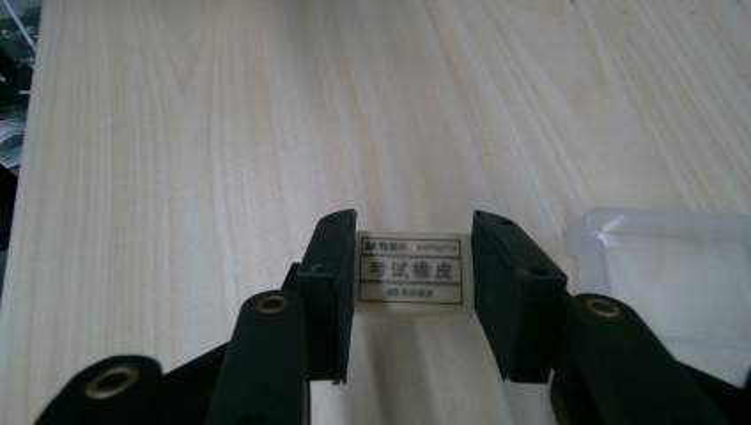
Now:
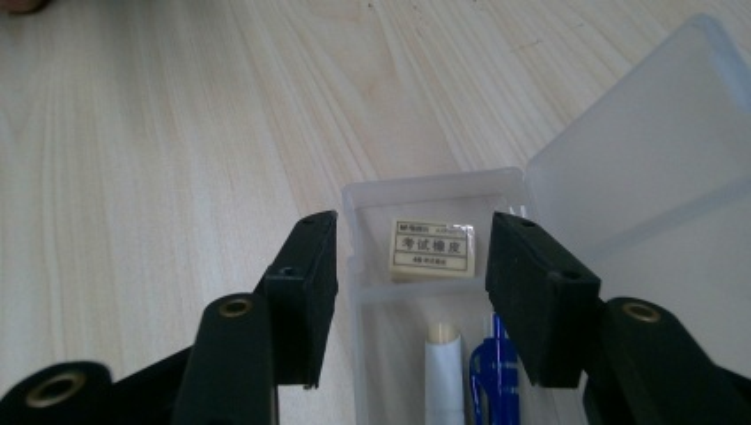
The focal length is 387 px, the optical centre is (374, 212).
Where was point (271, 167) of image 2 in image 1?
[470, 167]
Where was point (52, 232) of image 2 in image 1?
[222, 201]
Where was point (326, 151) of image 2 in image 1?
[532, 159]
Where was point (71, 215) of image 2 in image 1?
[244, 185]
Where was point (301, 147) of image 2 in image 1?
[504, 151]
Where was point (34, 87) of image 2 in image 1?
[200, 35]
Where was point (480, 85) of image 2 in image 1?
[705, 112]
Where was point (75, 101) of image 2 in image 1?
[245, 57]
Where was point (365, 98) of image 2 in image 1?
[573, 106]
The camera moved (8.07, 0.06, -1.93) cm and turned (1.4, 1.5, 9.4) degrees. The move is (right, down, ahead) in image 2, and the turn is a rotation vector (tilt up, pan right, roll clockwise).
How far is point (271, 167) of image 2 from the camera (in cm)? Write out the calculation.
In image 1: (470, 167)
Lens distortion: small
Corrected for the turn = (470, 167) rotated by (-1.4, -1.5, -9.4) degrees = (451, 163)
Parallax in x = 451 − 271 = 180 px
Pixels from centre = 451 − 374 = 77 px
Depth = (focal length × move right − pixels from centre × move ahead) / parallax = (387 × 8.07 − 77 × (-1.93)) / 180 = (3123.09 − (-148.61)) / 180 = 3271.7 / 180 = 18.2 cm
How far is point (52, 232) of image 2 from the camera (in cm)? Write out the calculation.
In image 1: (222, 201)
Lens distortion: small
Corrected for the turn = (222, 201) rotated by (-1.4, -1.5, -9.4) degrees = (211, 236)
Parallax in x = 211 − 52 = 159 px
Pixels from centre = 211 − 374 = -163 px
Depth = (focal length × move right − pixels from centre × move ahead) / parallax = (387 × 8.07 − (-163) × (-1.93)) / 159 = (3123.09 − 314.59) / 159 = 2808.5 / 159 = 17.7 cm
